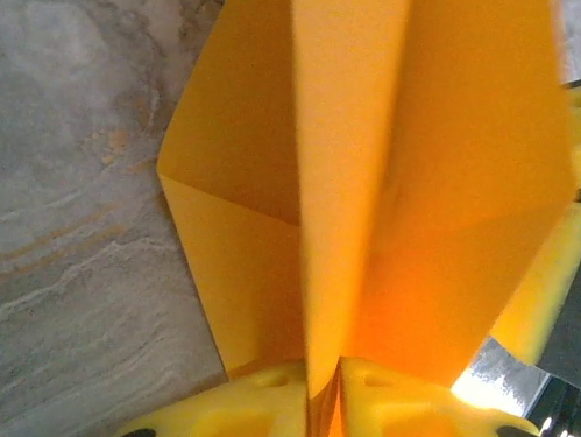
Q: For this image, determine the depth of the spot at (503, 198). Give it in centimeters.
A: 7.6 cm.
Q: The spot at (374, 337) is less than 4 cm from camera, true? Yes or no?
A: No
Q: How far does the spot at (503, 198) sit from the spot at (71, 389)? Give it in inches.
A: My estimate is 3.0 in.
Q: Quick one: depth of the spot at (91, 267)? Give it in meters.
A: Looks like 0.068 m.
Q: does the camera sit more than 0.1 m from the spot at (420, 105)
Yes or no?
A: No
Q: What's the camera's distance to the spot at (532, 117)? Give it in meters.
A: Somewhere near 0.071 m.
